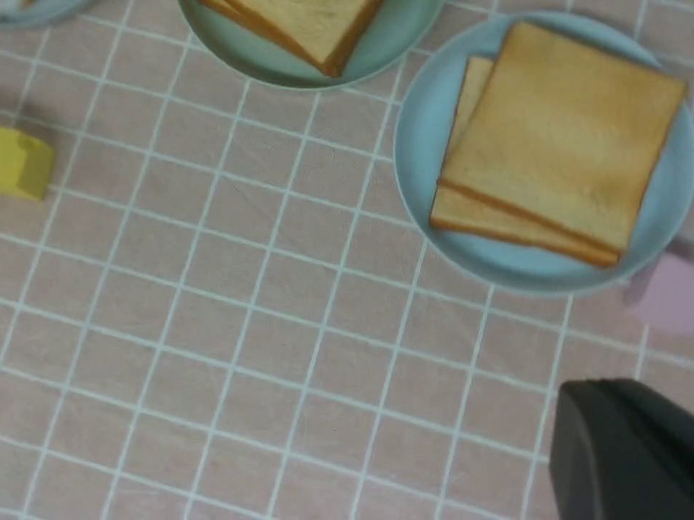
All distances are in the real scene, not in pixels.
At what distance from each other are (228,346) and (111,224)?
113 millimetres

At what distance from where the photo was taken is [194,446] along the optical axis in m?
0.403

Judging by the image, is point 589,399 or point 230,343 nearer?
point 589,399

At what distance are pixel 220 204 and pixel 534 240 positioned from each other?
0.201 metres

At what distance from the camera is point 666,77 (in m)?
0.403

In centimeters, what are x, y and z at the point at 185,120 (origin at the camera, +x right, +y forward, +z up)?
(-10.9, 44.3, 9.4)

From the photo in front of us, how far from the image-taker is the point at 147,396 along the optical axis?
16.13 inches

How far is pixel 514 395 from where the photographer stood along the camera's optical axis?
40.2 cm

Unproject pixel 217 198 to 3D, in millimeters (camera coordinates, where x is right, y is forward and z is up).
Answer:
(-85, 432, 40)

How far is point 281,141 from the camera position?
0.438 meters

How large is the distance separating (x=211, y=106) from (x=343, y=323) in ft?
0.566

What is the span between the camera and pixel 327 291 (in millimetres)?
418

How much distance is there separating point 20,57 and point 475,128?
0.312m

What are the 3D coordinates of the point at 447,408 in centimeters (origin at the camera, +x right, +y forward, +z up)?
(6.1, 40.2, -9.1)

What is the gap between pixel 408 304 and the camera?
415mm

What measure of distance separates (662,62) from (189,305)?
34.9 cm

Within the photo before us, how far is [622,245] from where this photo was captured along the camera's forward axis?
38.3 centimetres

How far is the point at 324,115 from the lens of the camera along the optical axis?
0.441 meters

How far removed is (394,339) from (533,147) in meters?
0.144

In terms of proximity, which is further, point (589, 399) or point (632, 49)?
point (632, 49)
